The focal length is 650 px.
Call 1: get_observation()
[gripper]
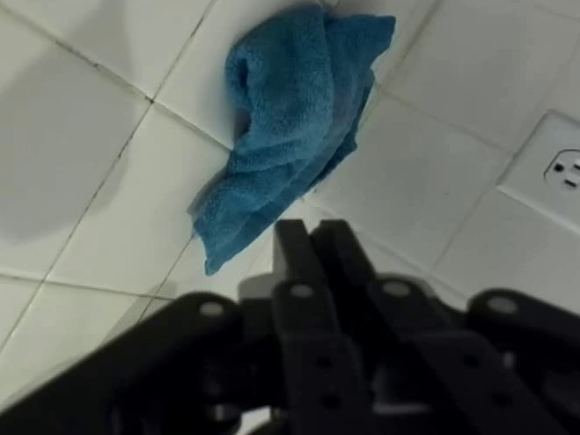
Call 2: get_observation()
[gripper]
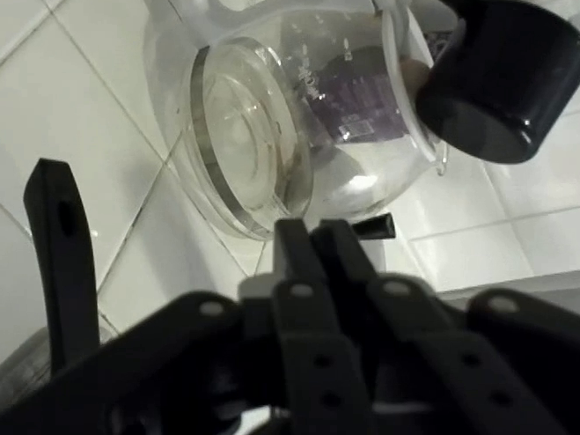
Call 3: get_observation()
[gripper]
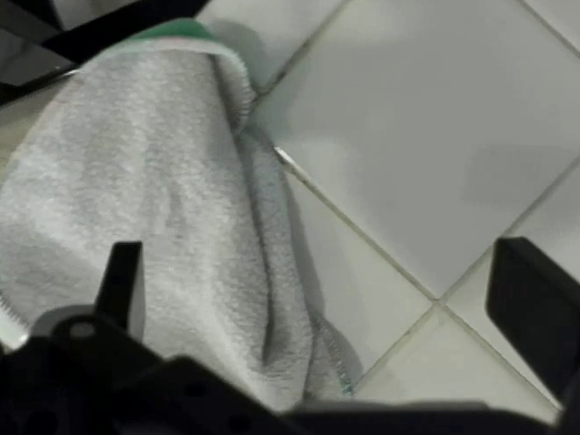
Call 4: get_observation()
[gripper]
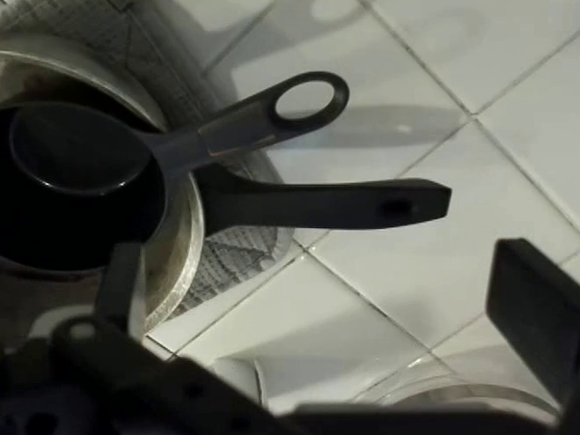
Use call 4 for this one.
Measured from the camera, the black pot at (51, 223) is 32.3 cm away.
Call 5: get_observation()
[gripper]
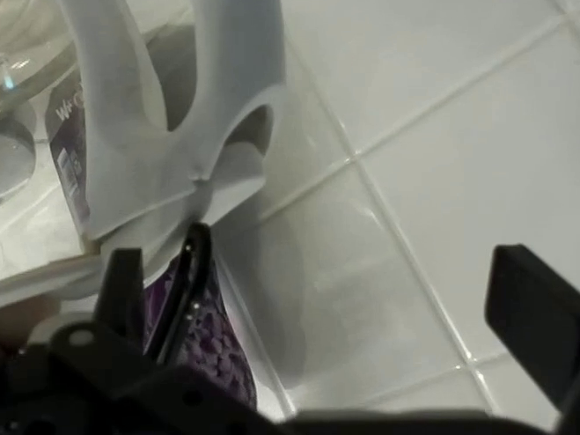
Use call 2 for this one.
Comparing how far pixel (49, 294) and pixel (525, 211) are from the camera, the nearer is pixel (49, 294).
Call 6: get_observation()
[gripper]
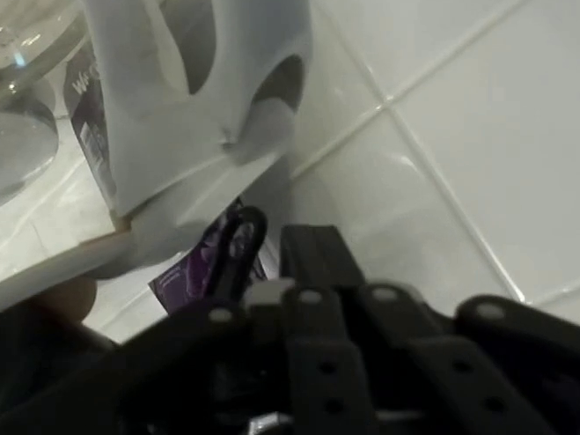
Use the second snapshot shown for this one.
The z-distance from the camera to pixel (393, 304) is 12.8 cm.
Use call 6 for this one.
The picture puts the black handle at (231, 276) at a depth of 16.3 cm.
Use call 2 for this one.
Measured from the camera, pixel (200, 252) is 41.5 cm away.
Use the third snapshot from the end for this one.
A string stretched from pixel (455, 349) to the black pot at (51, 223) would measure 25.9 cm.
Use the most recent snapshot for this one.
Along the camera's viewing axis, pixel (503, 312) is 12.6 cm out.
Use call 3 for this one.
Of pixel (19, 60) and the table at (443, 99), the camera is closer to the table at (443, 99).
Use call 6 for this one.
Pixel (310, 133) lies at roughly 35.2 cm from the camera.
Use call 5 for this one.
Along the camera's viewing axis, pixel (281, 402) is 38.0 cm out.
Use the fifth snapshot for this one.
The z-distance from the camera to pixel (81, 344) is 10.9 cm.
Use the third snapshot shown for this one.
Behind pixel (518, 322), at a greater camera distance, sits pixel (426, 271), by 12.7 cm.
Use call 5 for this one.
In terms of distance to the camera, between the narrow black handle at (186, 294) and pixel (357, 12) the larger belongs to pixel (357, 12).
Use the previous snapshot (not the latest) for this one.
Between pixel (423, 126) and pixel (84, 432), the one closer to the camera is pixel (84, 432).
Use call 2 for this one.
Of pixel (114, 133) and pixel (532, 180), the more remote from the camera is pixel (532, 180).
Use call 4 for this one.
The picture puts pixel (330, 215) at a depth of 29.6 cm.
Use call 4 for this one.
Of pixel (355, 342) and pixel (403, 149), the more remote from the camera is pixel (355, 342).
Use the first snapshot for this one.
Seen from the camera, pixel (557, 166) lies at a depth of 48.7 cm.
